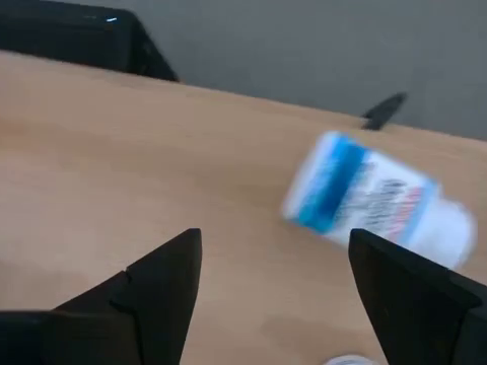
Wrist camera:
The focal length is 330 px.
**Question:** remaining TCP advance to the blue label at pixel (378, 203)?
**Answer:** 4.3 centimeters

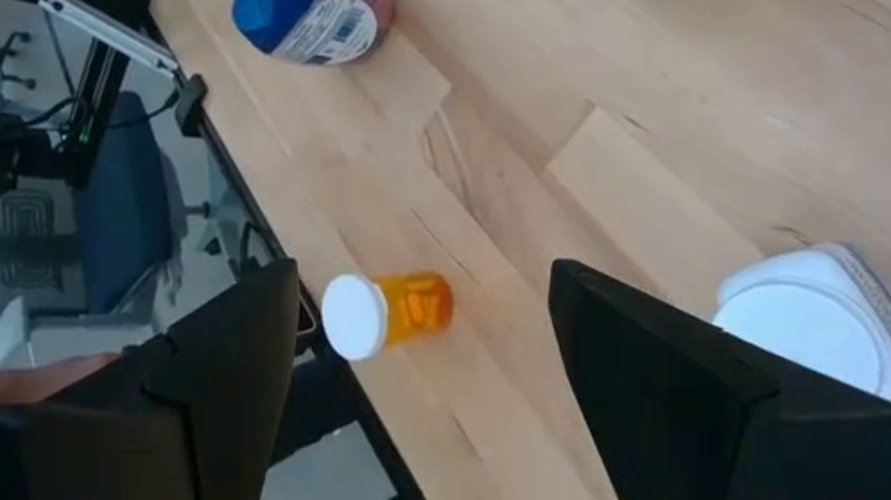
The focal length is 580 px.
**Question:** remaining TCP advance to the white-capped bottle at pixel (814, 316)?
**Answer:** 4.3 centimeters

